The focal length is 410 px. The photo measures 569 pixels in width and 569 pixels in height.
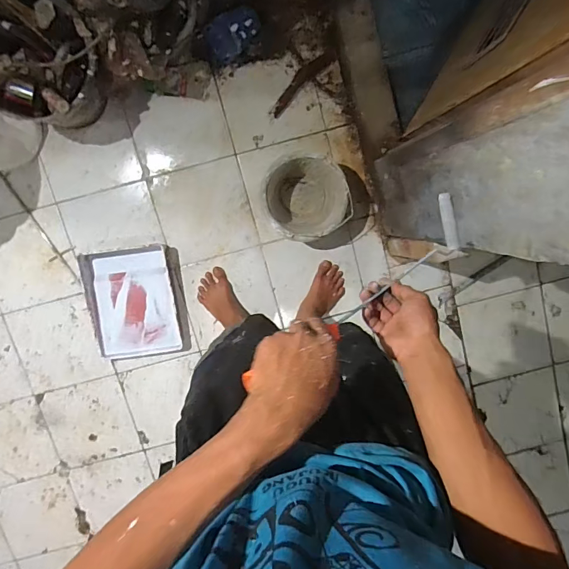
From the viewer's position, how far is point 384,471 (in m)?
0.421

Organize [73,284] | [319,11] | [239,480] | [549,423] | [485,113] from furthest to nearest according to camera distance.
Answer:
[549,423], [73,284], [319,11], [485,113], [239,480]

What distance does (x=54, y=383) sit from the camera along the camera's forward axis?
140.8 centimetres

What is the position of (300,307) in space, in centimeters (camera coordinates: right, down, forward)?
(5.5, 7.6, 135.9)

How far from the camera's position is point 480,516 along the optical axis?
409 millimetres

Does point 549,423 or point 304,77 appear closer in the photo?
point 304,77

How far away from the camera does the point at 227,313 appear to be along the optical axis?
1367 millimetres

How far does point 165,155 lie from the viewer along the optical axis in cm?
131.7

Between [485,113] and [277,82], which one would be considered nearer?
[485,113]

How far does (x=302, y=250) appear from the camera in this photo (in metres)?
1.352

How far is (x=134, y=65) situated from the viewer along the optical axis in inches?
40.58

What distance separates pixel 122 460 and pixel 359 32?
161.2 centimetres

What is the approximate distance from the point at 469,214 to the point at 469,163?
93 mm

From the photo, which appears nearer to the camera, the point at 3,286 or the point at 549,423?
the point at 3,286

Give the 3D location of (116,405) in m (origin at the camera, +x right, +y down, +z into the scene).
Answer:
(-0.599, 0.429, 1.443)

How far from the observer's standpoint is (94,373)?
1416 mm

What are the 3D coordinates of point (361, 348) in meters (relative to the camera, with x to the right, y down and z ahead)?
(0.144, 0.121, 0.765)

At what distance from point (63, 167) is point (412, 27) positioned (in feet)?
3.952

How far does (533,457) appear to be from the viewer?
153.3 cm

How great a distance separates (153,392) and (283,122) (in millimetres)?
1023

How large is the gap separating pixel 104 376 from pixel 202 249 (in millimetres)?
570

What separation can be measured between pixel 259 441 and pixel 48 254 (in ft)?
4.110

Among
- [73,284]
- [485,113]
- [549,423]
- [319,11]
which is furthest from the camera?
[549,423]
